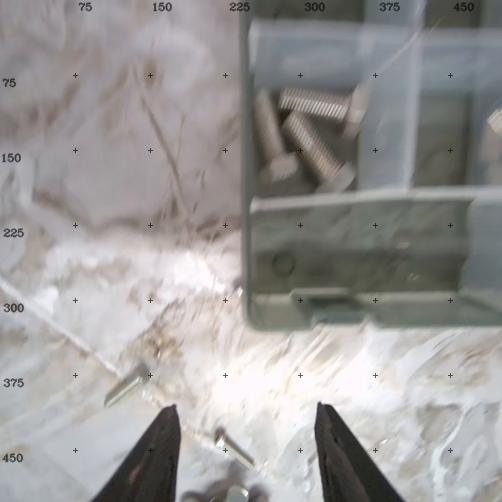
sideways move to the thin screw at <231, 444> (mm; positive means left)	12
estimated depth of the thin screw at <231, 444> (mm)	208
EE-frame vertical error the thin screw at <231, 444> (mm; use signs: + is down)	117
